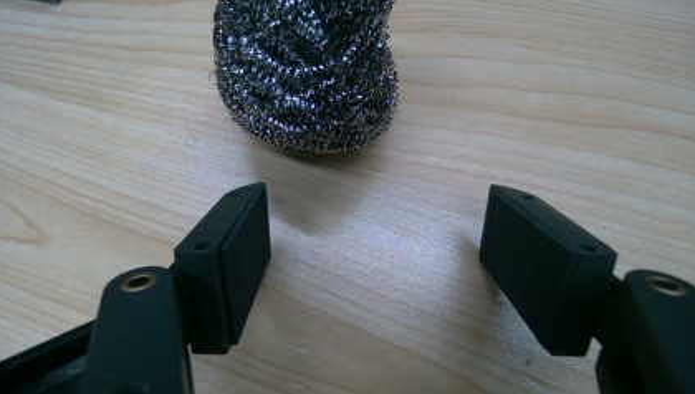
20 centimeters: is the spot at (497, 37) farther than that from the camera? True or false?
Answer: false
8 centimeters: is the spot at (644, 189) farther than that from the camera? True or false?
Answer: true
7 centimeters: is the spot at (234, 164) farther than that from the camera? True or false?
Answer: true
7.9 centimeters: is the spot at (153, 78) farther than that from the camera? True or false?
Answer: true
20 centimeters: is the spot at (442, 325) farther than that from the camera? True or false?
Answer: false
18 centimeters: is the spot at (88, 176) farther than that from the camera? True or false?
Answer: false
